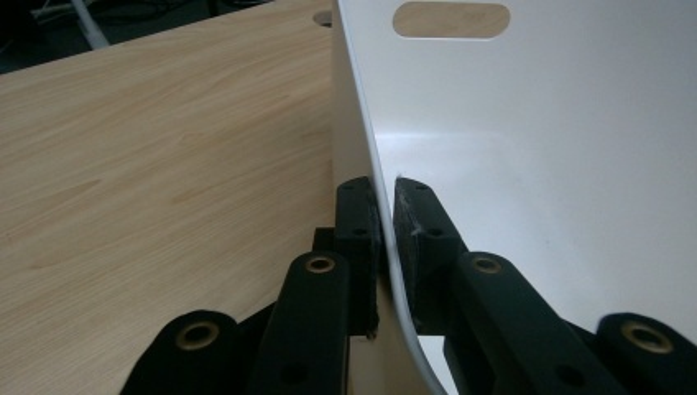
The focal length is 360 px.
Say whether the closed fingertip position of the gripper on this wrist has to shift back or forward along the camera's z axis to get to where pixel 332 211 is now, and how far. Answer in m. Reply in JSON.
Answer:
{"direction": "forward", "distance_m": 0.150}

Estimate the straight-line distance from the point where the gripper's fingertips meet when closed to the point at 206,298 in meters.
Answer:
0.15

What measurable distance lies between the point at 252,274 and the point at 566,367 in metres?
0.20

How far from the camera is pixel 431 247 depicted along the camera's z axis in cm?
7.6

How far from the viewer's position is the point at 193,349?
0.06m

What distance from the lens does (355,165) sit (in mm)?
148

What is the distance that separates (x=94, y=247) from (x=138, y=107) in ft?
0.49

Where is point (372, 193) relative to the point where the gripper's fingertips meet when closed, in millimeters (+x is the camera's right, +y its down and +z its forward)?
(-3, -9, -13)

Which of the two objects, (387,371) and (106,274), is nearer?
(387,371)

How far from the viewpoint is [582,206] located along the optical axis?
0.25 metres

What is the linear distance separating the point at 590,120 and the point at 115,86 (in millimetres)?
415

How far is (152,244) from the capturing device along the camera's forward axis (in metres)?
0.24

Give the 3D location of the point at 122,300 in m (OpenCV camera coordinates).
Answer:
(-0.136, 0.062, 0.214)

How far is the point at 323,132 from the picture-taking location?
0.32 meters

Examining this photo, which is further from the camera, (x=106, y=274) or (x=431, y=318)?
(x=106, y=274)

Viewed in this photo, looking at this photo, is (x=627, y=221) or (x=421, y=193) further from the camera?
(x=627, y=221)

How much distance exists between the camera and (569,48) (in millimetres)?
254

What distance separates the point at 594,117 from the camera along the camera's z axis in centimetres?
25.0

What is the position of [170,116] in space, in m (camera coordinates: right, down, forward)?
(-0.162, -0.074, 0.322)

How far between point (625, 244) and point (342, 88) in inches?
8.07

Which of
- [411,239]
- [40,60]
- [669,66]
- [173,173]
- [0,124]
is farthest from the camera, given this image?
[40,60]

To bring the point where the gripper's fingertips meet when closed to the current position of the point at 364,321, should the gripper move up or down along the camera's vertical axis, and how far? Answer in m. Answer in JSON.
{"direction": "down", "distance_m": 0.020}

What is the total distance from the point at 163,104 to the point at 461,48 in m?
0.27

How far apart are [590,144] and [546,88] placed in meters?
0.06

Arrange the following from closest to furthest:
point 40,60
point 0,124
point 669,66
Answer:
point 669,66
point 0,124
point 40,60

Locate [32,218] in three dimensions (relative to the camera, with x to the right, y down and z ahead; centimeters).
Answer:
(-22.1, 1.4, 24.7)

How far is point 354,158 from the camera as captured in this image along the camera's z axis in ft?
0.50
